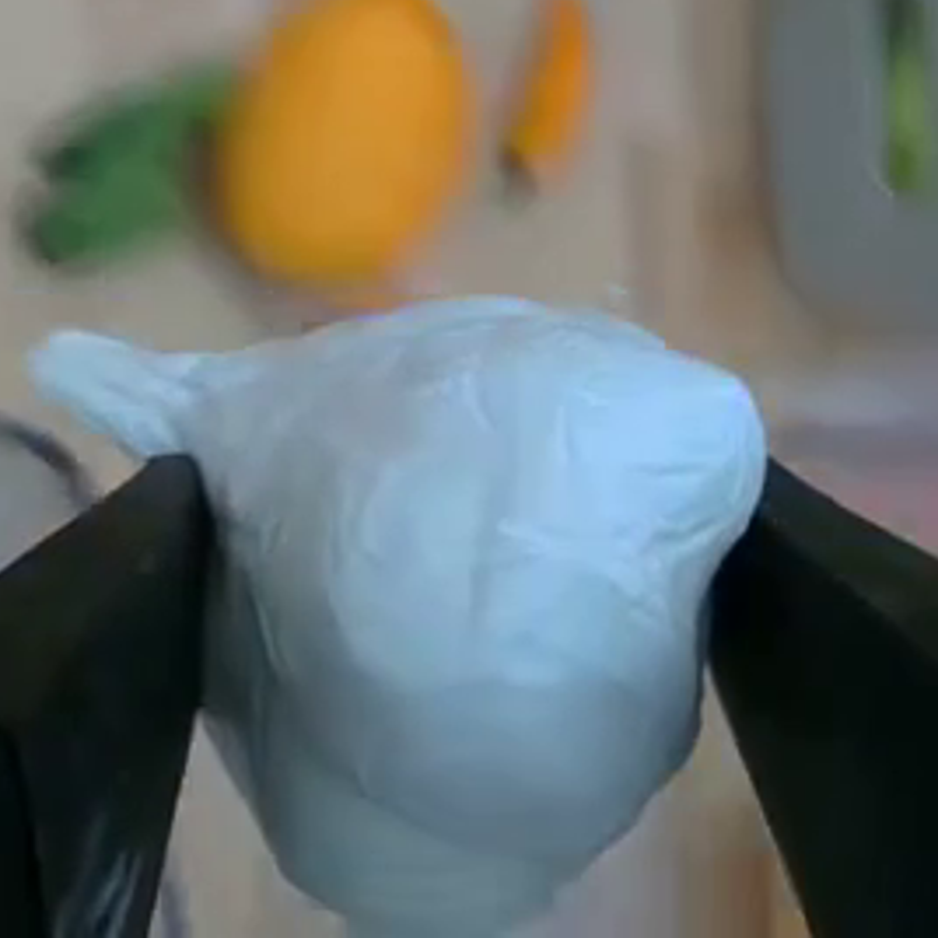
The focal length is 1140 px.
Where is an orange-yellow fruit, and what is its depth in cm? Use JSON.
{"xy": [341, 155], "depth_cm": 25.5}
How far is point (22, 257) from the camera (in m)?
0.283
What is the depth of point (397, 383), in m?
0.080
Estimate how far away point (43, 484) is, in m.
0.287
